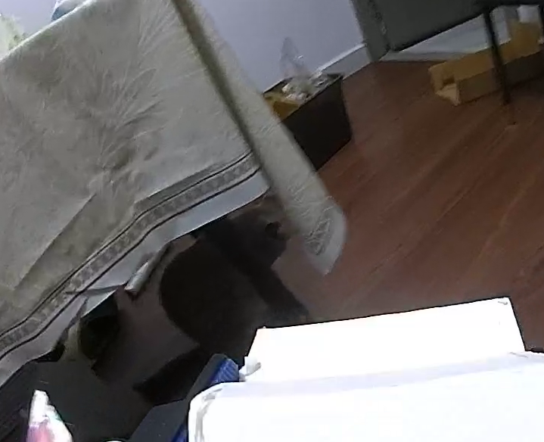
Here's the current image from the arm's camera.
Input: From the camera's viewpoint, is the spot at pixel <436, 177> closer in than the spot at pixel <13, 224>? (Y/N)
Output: N
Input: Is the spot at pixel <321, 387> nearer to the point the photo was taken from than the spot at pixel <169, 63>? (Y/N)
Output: Y
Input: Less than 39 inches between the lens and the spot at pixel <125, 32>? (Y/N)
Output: Y
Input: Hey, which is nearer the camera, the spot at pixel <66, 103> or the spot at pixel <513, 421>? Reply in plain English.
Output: Going with the spot at pixel <513, 421>.
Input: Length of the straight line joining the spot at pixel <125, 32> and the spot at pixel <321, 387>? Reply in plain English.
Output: I'd say 17.7 inches.
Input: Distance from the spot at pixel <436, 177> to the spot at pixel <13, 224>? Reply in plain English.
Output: It's about 41.2 inches.
